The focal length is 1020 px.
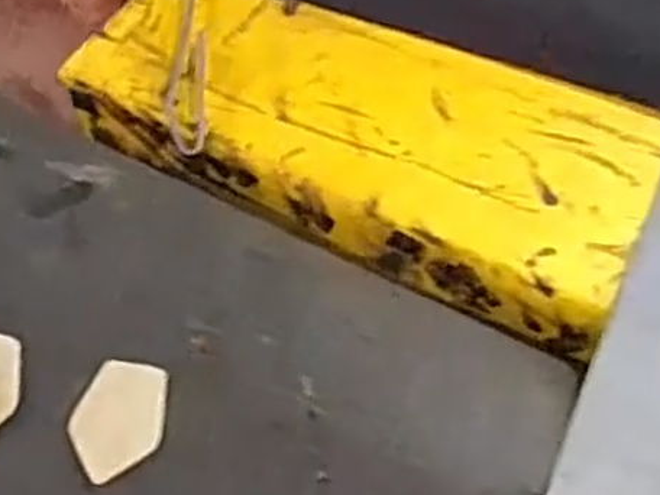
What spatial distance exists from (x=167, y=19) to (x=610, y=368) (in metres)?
0.347

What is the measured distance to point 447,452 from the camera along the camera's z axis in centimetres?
44.4

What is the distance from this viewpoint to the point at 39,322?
1.554 feet

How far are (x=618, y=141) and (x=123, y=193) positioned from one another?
0.943ft

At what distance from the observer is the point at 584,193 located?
585 mm

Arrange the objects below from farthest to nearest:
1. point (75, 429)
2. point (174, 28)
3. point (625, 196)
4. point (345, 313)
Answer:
point (174, 28) > point (625, 196) > point (345, 313) > point (75, 429)

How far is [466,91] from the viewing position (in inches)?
24.96

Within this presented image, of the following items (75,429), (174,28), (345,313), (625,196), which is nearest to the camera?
(75,429)

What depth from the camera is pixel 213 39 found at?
63.5cm

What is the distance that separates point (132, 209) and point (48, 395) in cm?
11.8

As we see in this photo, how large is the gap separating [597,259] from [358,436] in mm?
187

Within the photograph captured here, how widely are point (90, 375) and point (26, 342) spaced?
0.036 metres

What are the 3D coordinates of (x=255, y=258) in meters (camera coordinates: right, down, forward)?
(-0.039, 0.005, 0.518)

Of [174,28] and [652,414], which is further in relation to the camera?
[174,28]

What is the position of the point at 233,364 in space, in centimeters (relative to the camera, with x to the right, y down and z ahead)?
(-4.5, 5.2, 46.6)

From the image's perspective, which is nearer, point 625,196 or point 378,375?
point 378,375

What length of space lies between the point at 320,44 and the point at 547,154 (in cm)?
15.8

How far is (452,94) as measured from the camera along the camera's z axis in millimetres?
631

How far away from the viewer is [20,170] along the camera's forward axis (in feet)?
1.743

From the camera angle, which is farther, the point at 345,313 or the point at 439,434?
the point at 345,313

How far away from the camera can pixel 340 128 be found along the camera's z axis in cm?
60.1

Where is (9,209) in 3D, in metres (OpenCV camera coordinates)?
(-0.167, -0.020, 0.513)

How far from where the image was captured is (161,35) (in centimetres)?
63.8
